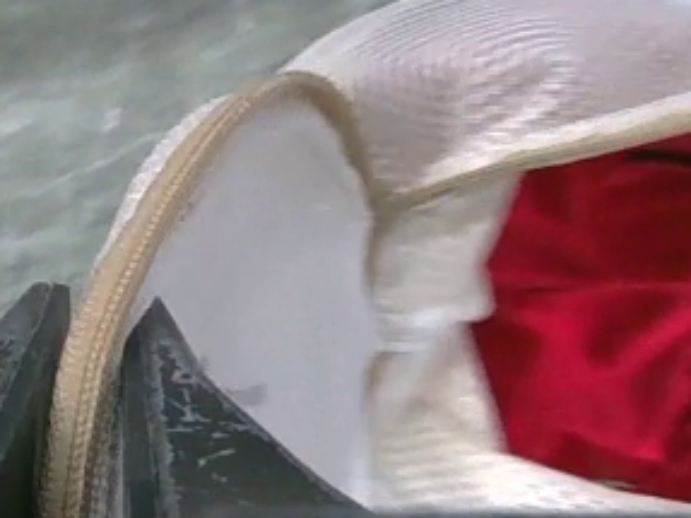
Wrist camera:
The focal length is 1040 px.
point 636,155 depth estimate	12.1 inches
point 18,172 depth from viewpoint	13.6 inches
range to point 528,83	10.7 inches
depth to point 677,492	11.7 inches
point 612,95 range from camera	10.7 inches
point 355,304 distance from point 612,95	3.3 inches
